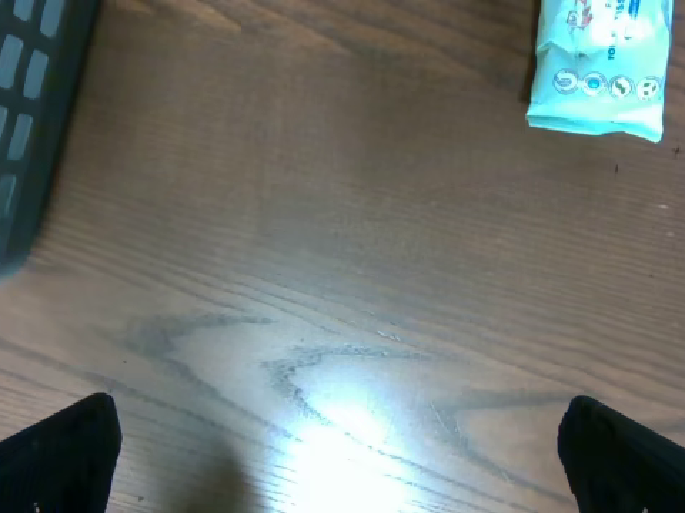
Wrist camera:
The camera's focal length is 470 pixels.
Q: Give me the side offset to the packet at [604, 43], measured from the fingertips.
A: 151 mm to the right.
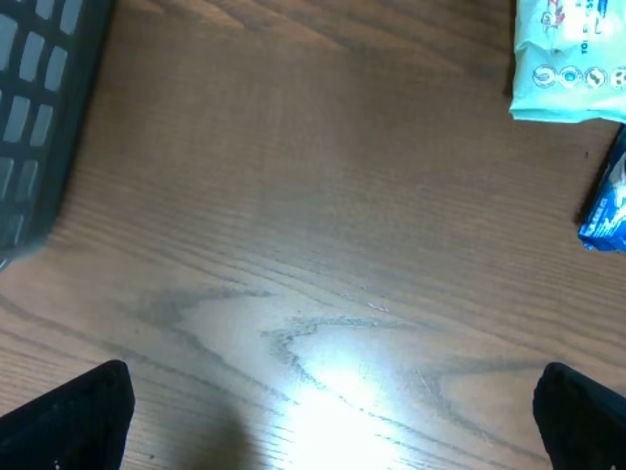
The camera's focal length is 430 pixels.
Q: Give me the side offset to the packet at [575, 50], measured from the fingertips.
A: 152 mm to the right.
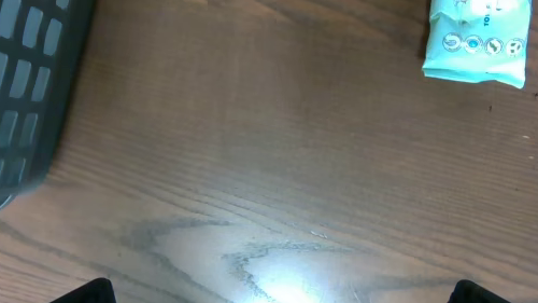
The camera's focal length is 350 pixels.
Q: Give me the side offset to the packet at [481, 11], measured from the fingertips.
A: 151 mm to the right.
